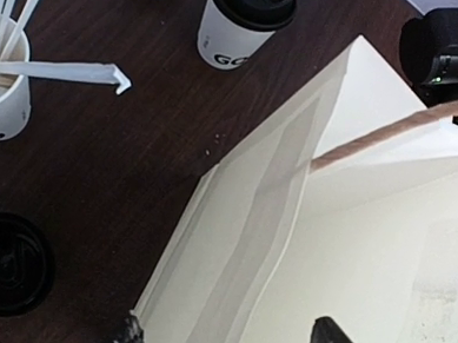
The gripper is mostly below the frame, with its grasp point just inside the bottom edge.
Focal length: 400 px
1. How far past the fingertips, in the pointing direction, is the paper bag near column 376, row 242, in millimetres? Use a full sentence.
In the pointing direction, the distance still to close between the jaws and the paper bag near column 376, row 242 is 102 mm.
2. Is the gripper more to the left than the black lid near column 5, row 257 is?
No.
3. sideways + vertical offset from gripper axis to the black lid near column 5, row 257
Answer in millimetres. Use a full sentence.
Aligning the claw with the black lid near column 5, row 257 in the gripper's own frame takes 195 mm left and 139 mm down.
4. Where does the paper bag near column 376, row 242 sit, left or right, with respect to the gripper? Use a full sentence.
With the gripper as reference, the paper bag near column 376, row 242 sits to the right.
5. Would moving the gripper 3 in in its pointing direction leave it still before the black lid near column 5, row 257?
Yes.
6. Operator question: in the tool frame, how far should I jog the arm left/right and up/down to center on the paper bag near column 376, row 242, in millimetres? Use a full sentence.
The alignment correction needed for the paper bag near column 376, row 242 in the gripper frame is 85 mm right and 57 mm down.
